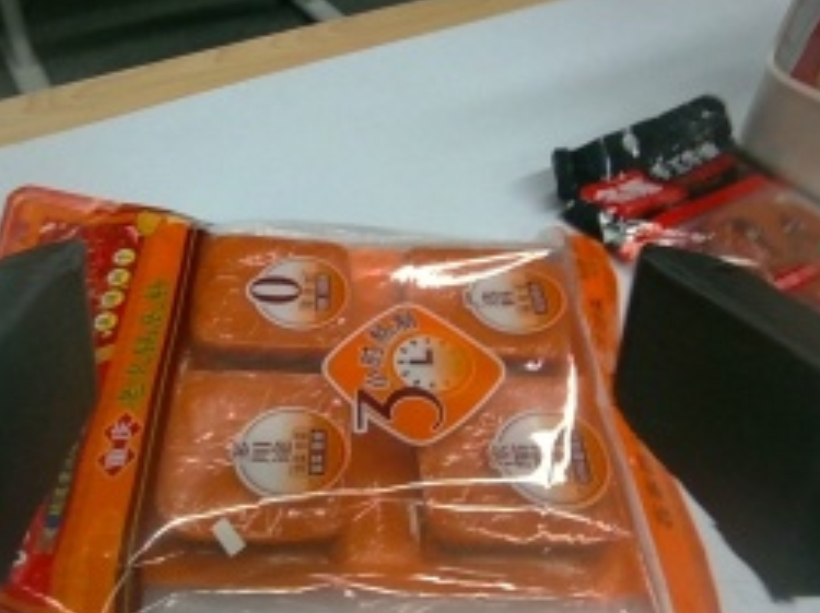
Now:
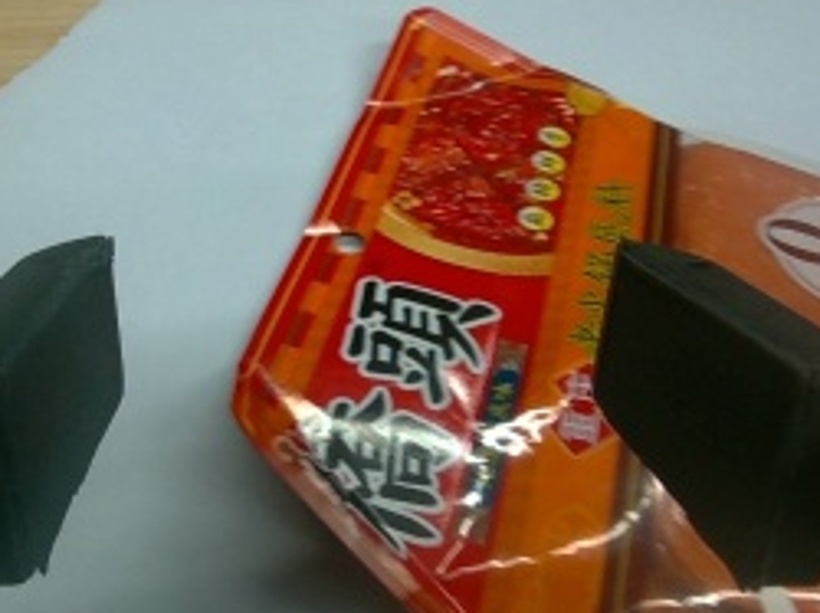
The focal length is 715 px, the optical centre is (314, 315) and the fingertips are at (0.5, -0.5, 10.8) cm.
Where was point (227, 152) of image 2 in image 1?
out of view
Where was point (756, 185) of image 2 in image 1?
[249, 258]
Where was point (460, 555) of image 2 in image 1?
[34, 565]
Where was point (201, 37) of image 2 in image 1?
out of view
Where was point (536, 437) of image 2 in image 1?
[89, 472]
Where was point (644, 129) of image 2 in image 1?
[181, 236]
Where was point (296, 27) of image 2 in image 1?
out of view
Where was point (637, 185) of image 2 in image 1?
[173, 278]
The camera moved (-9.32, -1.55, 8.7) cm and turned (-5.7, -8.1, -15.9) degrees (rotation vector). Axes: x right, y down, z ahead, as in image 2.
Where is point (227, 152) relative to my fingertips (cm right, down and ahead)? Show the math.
Same point in image 1: out of view, so can't triangulate
Estimated depth: about 20.4 cm
Right of the camera = (x - centre x) * depth / focal length = (227 - 314) * 20.4 / 715 = -2.5 cm
Down from the camera = (y - centre y) * depth / focal length = (152 - 315) * 20.4 / 715 = -4.7 cm
Offset = (right, down, depth) - fingertips = (-2.5, -4.7, 20.4) - (0.5, -0.5, 10.8) = (-3.0, -4.2, 9.6) cm
Would closing now pinch that exact spot? no
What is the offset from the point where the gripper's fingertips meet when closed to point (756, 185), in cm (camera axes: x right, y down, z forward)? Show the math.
Same point in image 1: (249, 258)
Lens distortion: small
Corrected for the turn = (249, 258) rotated by (5.7, 8.1, 15.9) degrees = (377, 185)
Parallax in x = 377 - 756 = -379 px
Pixels from centre = 377 - 314 = 63 px
Depth = (focal length * move right - pixels from centre * move ahead) / parallax = (715 * (-9.32) - 63 * 8.7) / (-379) = (-6663.8 - 548.1) / (-379) = -7211.9 / (-379) = 19.0 cm
Right of the camera: about 11.9 cm
Down from the camera: about -3.5 cm
Offset = (right, down, depth) - fingertips = (11.9, -3.5, 19.0) - (0.5, -0.5, 10.8) = (11.4, -3.0, 8.2) cm
Would closing now pinch that exact spot? no
